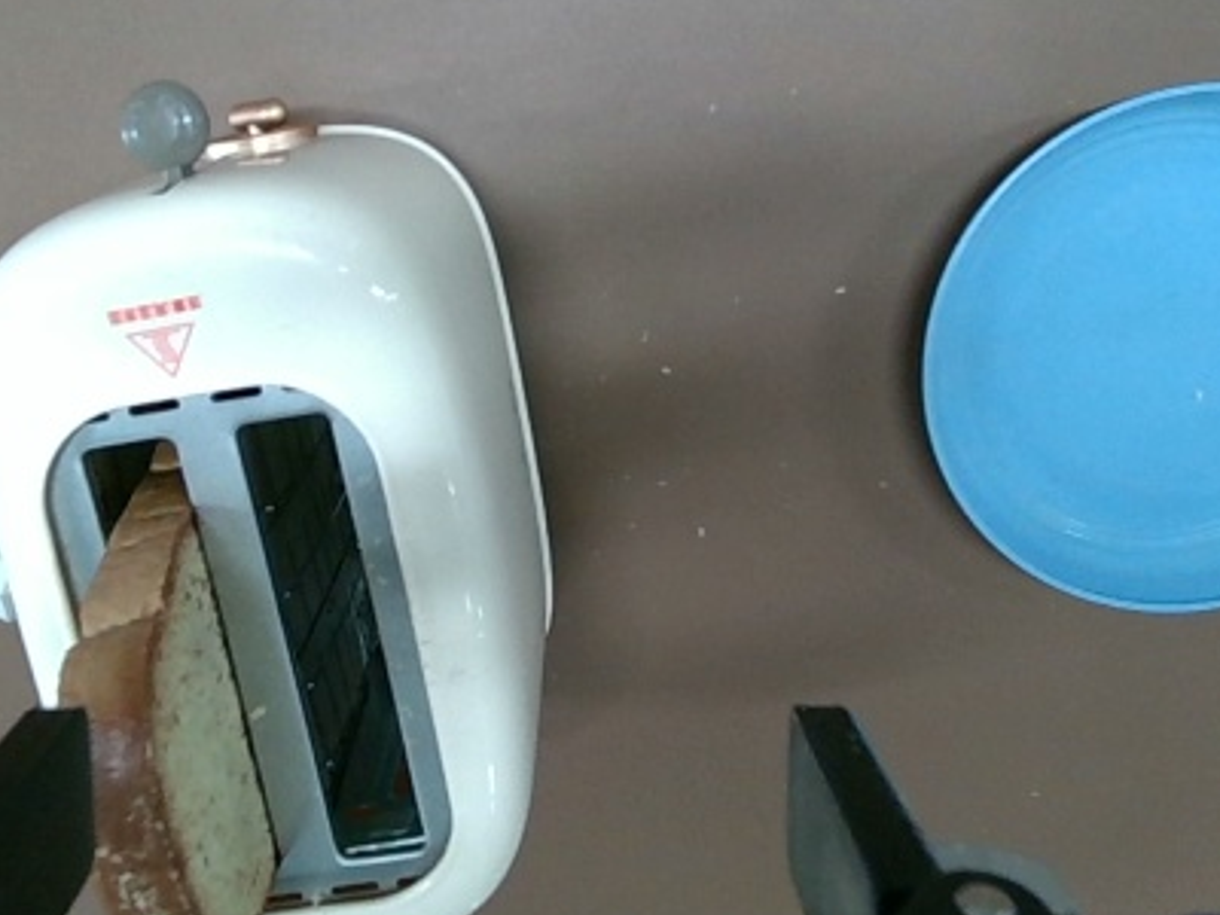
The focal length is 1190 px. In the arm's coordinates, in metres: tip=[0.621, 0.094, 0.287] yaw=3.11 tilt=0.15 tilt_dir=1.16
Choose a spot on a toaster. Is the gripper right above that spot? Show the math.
Toaster: pixel (276, 318)
Where the gripper would land: (534, 269)
Gap right in the image ≈ -0.056 m
Gap up in the image ≈ 0.024 m, after correcting for the viewing angle (in raw pixels, the point is below the landing spot)
Image right, in the arm's axes = (cos(yaw), sin(yaw)) = (cos(3.11), sin(3.11)) = (-1.000, 0.032)
Image up, in the arm's axes = (-sin(yaw), cos(yaw)) = (-0.032, -1.000)
Move = gap right × image right + gap up × image up = -0.056 × (-1.000, 0.032) + 0.024 × (-0.032, -1.000) = (0.055, -0.026) m
Goal = tip + move = (0.621, 0.094) + (0.055, -0.026) = (0.676, 0.068) m
Length of the move = √(0.055² + (-0.026)²) = 0.061 m
Lined up (within 0.02 m)? 0.061 ≥ 0.02, so no
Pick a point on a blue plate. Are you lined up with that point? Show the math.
Blue plate: pixel (1203, 346)
Where the gripper would land: (534, 269)
Gap right in the image ≈ 0.252 m
Gap up in the image ≈ -0.032 m
Image right, in the arm's axes = (cos(yaw), sin(yaw)) = (cos(3.11), sin(3.11)) = (-1.000, 0.032)
Image up, in the arm's axes = (-sin(yaw), cos(yaw)) = (-0.032, -1.000)
Move = gap right × image right + gap up × image up = 0.252 × (-1.000, 0.032) + (-0.032) × (-0.032, -1.000) = (-0.251, 0.040) m
Goal = tip + move = (0.621, 0.094) + (-0.251, 0.040) = (0.370, 0.134) m
Length of the move = √((-0.251)² + 0.040²) = 0.254 m
Lined up (within 0.02 m)? 0.254 ≥ 0.02, so no
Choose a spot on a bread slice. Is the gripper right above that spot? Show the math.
Bread slice: pixel (187, 858)
Where the gripper would land: (534, 269)
Gap right in the image ≈ -0.069 m
Gap up in the image ≈ -0.085 m
Image right, in the arm's axes = (cos(yaw), sin(yaw)) = (cos(3.11), sin(3.11)) = (-1.000, 0.032)
Image up, in the arm's axes = (-sin(yaw), cos(yaw)) = (-0.032, -1.000)
Move = gap right × image right + gap up × image up = -0.069 × (-1.000, 0.032) + (-0.085) × (-0.032, -1.000) = (0.072, 0.083) m
Goal = tip + move = (0.621, 0.094) + (0.072, 0.083) = (0.693, 0.177) m
Length of the move = √(0.072² + 0.083²) = 0.110 m
Lined up (within 0.02 m)? 0.110 ≥ 0.02, so no
